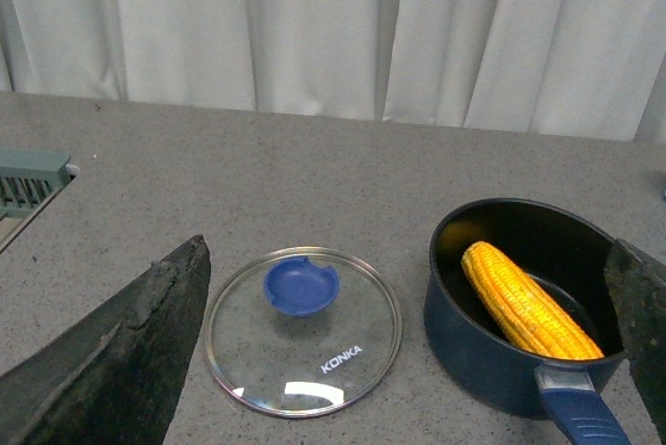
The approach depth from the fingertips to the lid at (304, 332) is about 20.1 cm.
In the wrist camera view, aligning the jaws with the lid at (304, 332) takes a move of 5.8 cm to the left and 25.8 cm down.
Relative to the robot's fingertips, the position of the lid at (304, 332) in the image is lower.
